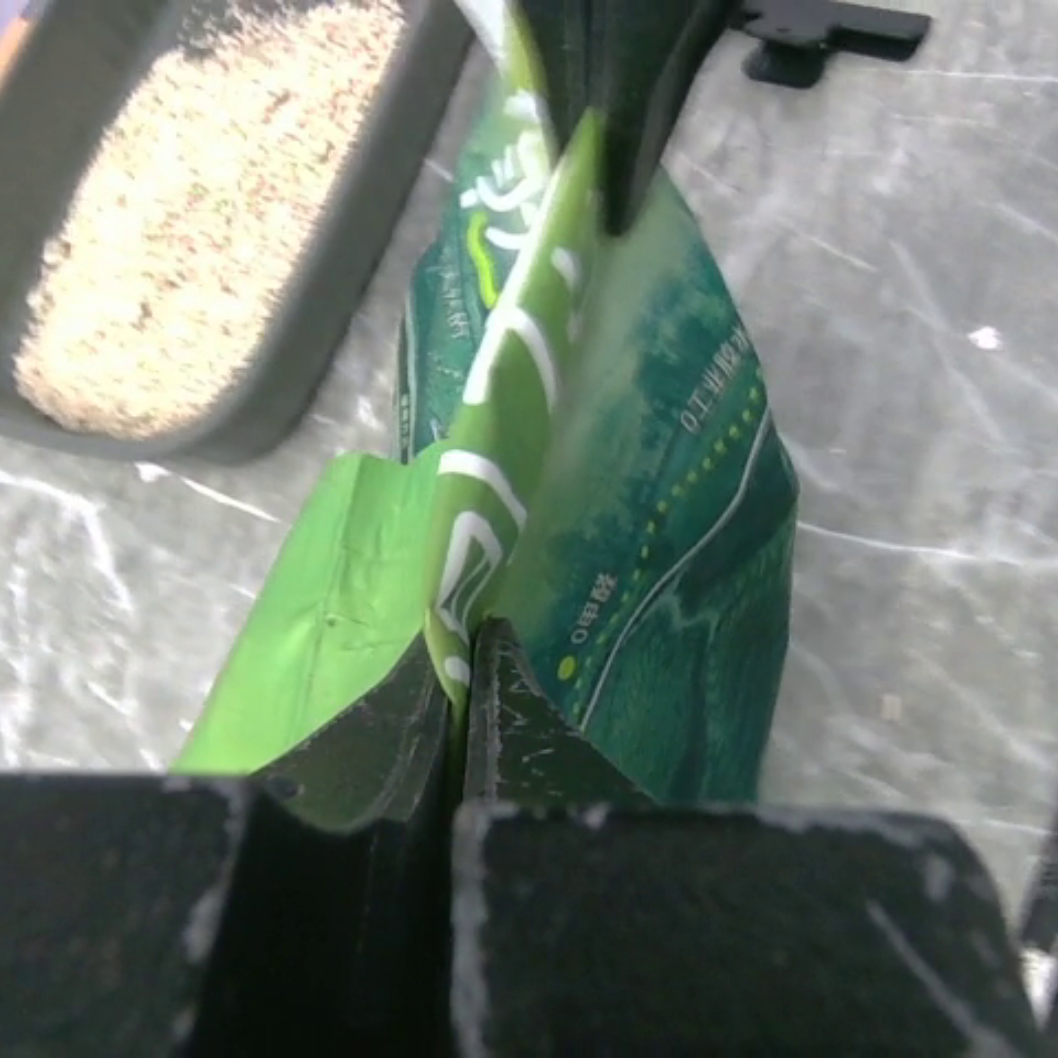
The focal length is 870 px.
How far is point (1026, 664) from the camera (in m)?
0.289
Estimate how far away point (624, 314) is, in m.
0.164
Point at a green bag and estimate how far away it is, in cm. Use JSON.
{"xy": [591, 490], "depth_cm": 16.3}
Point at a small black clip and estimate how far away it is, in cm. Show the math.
Location: (799, 31)
Edges: (761, 44), (920, 44)
Span in the image = 920 - 761 = 159 px
Actual span ≈ 6.6 cm
Distance from the camera = focal length × actual span / span in the image = 870 × 6.6 / 159 = 36.1 cm
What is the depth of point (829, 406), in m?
0.335
